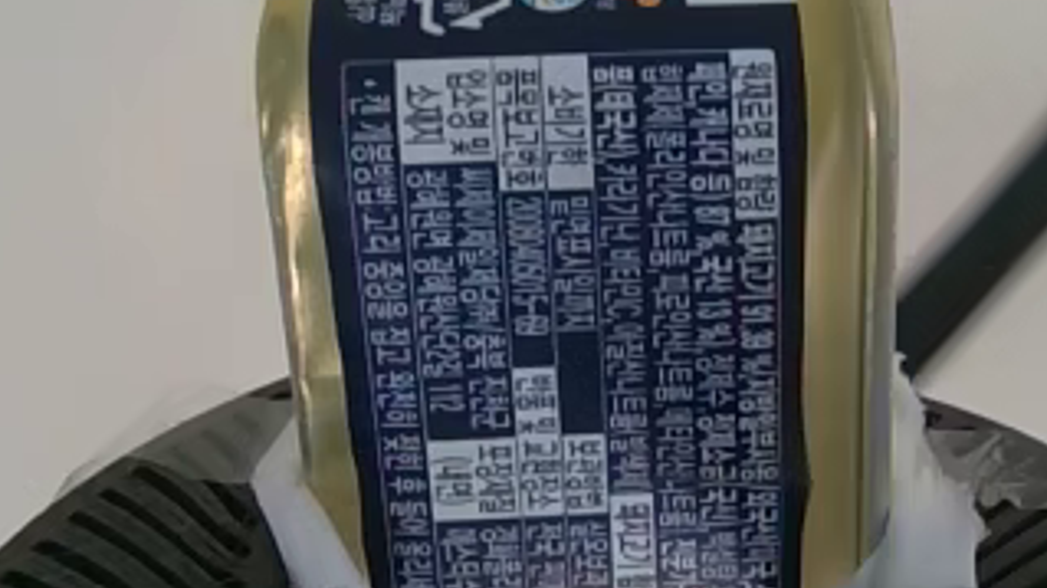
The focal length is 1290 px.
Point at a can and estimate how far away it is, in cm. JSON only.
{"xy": [585, 195], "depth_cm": 9.4}
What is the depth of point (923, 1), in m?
0.263
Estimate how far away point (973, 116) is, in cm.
27.4
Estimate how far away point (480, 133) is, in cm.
9.2
